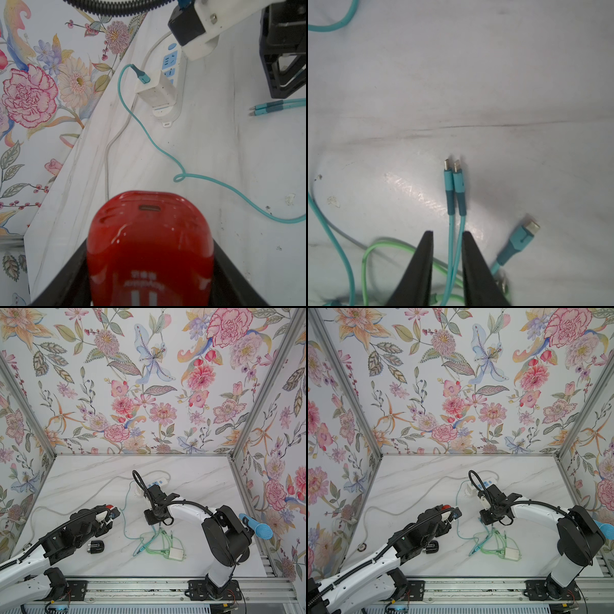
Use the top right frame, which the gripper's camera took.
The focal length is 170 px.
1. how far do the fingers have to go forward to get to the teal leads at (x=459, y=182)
0.036m.
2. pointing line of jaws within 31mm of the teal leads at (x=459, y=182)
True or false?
True.
